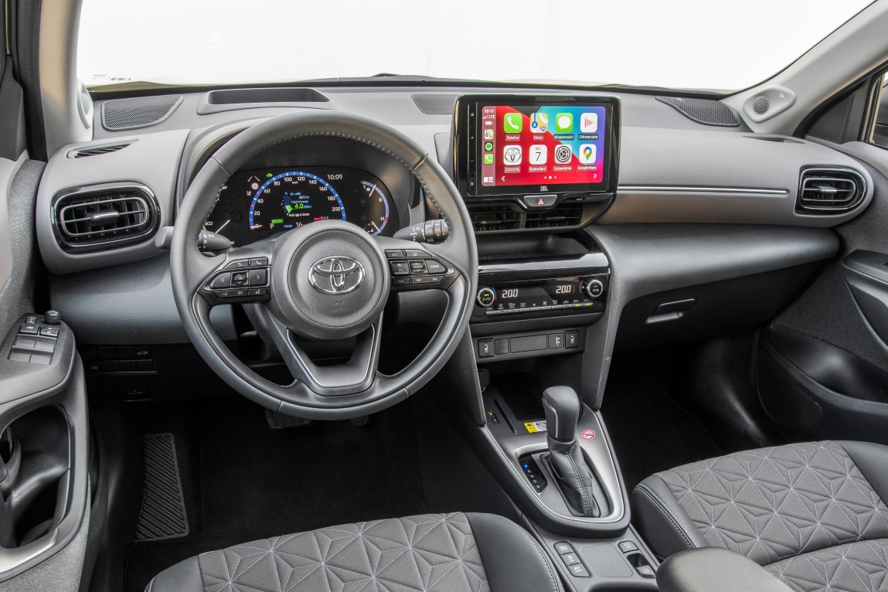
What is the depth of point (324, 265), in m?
0.84
